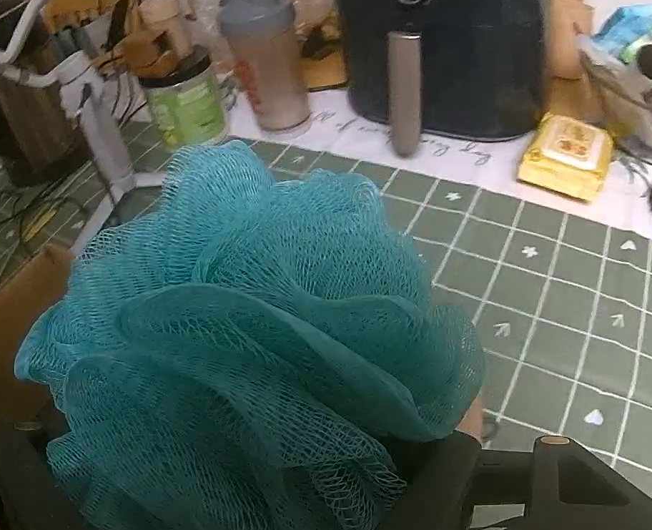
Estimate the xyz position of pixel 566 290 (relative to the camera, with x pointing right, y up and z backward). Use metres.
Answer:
(0.215, -0.021, -0.442)

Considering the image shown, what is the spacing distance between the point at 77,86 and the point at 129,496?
1.673 feet

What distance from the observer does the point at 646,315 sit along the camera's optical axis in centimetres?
41.0

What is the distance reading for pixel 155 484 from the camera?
0.085 meters

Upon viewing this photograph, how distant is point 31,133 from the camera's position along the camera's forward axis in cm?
64.3

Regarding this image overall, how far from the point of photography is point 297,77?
0.623 meters

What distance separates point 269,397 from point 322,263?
24 mm

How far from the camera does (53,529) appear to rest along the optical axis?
5.4 centimetres

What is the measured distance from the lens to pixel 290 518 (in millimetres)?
88

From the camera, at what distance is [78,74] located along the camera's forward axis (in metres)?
0.482

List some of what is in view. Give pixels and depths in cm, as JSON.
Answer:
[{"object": "teal loofah", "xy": [241, 343], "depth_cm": 8.4}]

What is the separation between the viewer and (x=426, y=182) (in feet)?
1.873

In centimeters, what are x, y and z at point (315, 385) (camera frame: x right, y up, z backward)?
(-0.1, -1.9, -8.6)

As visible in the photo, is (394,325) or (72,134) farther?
(72,134)

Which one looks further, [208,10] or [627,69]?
[208,10]

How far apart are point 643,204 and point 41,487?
1.954 feet

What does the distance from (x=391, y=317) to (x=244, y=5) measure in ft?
1.812

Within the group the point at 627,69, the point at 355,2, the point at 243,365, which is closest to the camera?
the point at 243,365
